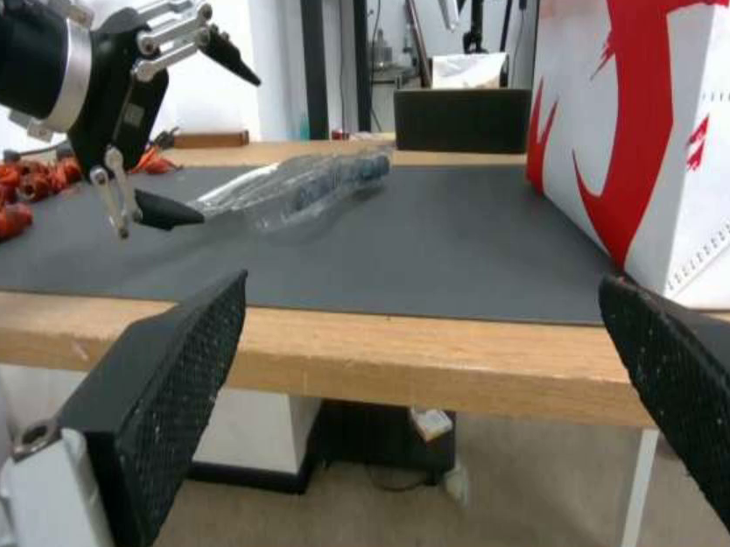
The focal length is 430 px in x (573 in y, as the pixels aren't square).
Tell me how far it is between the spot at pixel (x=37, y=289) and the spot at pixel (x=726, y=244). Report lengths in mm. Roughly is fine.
479
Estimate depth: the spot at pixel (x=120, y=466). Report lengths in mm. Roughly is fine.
69
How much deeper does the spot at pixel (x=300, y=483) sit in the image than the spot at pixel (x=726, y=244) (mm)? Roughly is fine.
962
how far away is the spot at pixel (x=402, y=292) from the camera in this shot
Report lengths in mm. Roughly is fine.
300
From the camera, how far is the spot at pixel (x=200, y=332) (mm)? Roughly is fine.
95
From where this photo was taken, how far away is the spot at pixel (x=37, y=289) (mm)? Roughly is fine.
345
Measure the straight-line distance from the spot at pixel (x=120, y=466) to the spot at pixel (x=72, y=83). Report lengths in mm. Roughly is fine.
301
